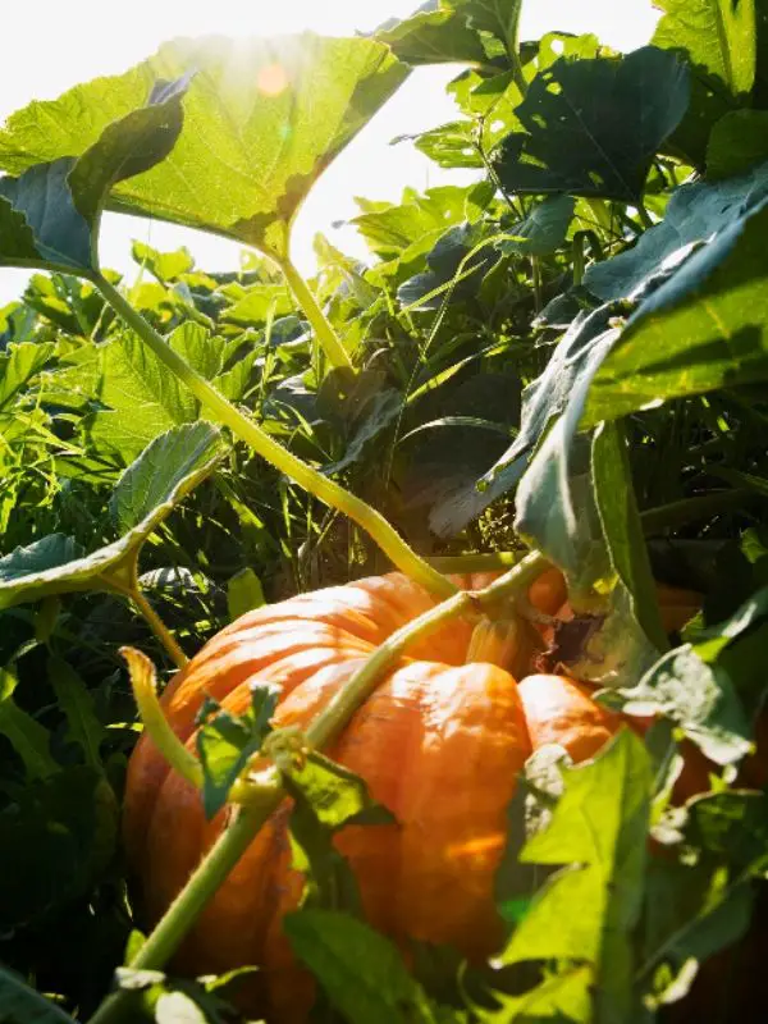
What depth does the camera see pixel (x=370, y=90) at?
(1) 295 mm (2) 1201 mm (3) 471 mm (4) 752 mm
2
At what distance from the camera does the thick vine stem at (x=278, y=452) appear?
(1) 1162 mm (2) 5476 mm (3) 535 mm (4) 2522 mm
1
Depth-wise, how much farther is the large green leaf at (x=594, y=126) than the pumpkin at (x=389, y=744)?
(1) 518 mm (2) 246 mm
2
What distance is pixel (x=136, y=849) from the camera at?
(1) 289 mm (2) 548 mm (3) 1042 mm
3
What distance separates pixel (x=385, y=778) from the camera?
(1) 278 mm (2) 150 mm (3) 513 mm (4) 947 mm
4
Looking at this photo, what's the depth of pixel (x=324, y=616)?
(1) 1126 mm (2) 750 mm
1
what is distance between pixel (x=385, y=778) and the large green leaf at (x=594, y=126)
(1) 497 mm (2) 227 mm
1
